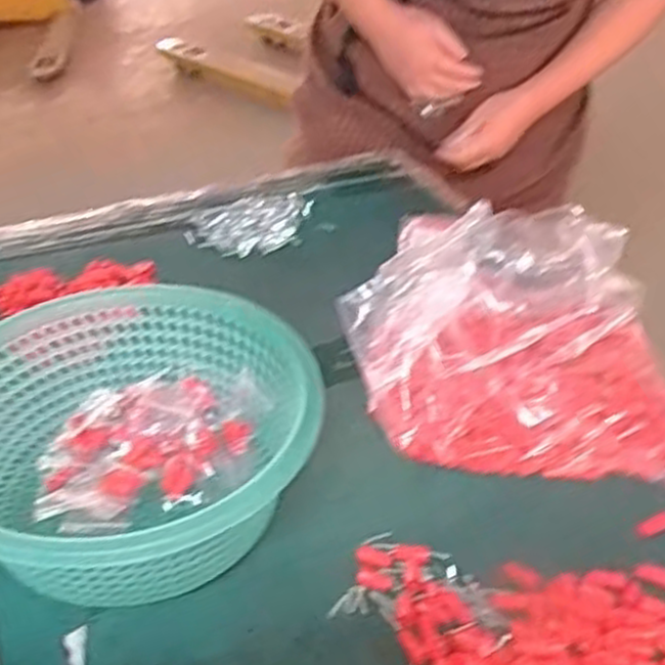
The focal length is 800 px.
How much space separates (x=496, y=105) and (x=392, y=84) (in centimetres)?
15.2

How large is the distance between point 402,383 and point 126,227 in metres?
0.464

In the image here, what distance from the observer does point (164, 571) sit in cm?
51.9

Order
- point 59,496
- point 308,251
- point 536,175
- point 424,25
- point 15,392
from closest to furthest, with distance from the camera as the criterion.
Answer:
point 59,496, point 15,392, point 308,251, point 424,25, point 536,175

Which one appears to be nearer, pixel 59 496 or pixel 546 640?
pixel 546 640

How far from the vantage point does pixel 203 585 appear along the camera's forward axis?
0.525 meters

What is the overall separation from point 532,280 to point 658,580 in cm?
25.7

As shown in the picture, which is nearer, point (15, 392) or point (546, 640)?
point (546, 640)

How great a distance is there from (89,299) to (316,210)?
42.2 cm

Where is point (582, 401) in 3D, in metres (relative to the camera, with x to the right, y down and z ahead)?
(0.189, 0.053, 0.624)

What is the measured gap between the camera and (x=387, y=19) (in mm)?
1132

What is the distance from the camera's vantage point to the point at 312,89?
3.918 ft

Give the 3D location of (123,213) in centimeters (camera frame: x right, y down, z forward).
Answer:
(-26.4, -15.0, 100.7)

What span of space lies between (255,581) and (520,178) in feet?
2.965

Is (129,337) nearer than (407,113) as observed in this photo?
Yes

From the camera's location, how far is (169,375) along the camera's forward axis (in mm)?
666

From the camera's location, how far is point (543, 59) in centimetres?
116.3

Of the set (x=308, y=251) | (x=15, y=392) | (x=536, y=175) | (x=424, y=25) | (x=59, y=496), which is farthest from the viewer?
(x=536, y=175)

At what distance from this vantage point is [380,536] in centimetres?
55.8

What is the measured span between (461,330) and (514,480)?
14.3 cm

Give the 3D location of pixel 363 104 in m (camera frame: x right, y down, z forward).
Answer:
(0.042, -0.325, 1.195)

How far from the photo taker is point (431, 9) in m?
1.112

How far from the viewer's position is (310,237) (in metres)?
0.946
